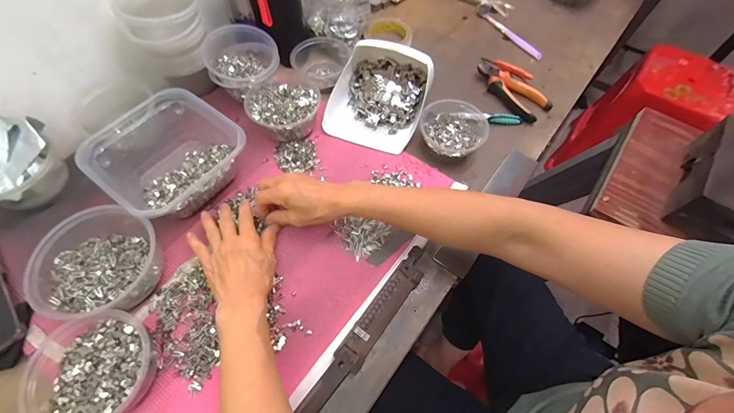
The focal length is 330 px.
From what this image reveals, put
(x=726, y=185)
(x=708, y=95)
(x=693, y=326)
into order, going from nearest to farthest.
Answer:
1. (x=693, y=326)
2. (x=726, y=185)
3. (x=708, y=95)

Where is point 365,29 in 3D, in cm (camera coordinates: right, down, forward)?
(-0.3, -36.7, 68.8)

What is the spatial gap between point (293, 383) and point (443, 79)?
0.577 meters

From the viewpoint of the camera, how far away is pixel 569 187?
884mm

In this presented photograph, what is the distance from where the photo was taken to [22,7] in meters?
0.430

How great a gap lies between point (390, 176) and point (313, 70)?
0.948ft

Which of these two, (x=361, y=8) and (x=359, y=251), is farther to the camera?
(x=361, y=8)

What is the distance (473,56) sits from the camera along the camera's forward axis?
68.0 centimetres

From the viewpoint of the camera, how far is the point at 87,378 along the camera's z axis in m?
0.336

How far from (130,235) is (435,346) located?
752 mm

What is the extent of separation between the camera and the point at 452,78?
65.1cm

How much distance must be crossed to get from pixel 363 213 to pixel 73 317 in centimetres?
33.3

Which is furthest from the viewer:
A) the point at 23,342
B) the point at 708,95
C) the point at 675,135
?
the point at 708,95

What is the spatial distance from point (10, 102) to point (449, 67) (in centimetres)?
71.6

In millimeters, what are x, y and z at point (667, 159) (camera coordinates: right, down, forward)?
(551, -86, 608)

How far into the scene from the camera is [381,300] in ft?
1.374

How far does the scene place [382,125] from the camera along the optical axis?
0.564 m

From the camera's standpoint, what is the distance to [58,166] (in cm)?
48.5

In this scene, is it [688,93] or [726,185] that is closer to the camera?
[726,185]

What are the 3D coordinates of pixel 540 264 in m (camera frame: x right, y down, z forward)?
(0.185, 0.062, 0.353)

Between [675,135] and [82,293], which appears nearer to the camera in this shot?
[82,293]

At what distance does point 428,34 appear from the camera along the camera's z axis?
0.704 metres

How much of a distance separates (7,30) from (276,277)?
0.477 m
